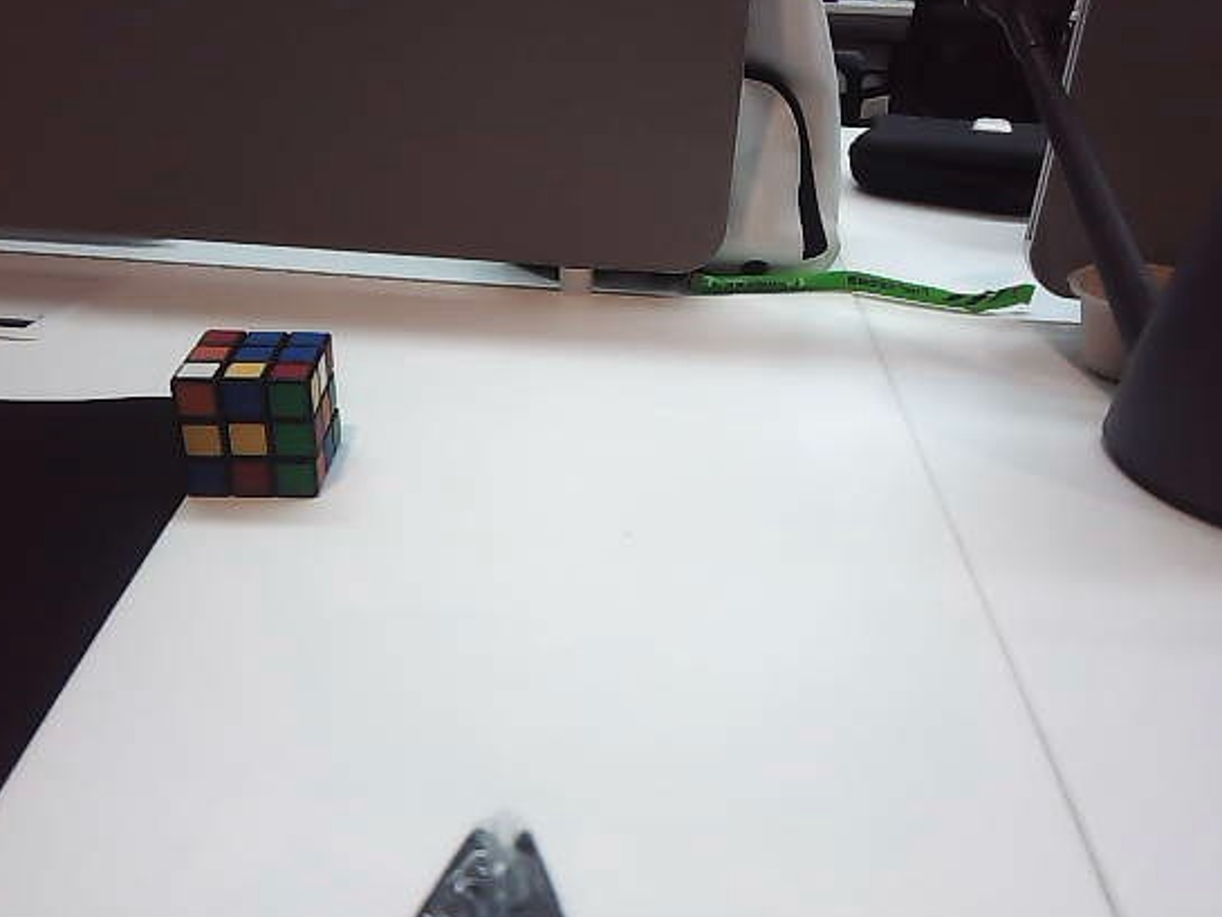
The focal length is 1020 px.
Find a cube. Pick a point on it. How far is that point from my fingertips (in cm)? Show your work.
Where the fingertips would meet: pixel (500, 833), depth ≈ 9.6 cm
Cube: pixel (256, 395), depth ≈ 43.2 cm
Ahead = object depth − fingertip depth = 43.2 − 9.6 = 33.6 cm
Right of the fingertips ≈ -13.5 cm
Down from the fingertips ≈ -5.4 cm
Distance = √(ahead² + right² + down²) = √(33.6² + (-13.5)² + (-5.4)²) = 36.6 cm
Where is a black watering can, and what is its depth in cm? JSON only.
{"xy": [1202, 422], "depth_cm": 46.5}
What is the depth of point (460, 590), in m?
0.40
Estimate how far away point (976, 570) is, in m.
0.43
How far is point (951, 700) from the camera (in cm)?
35.4
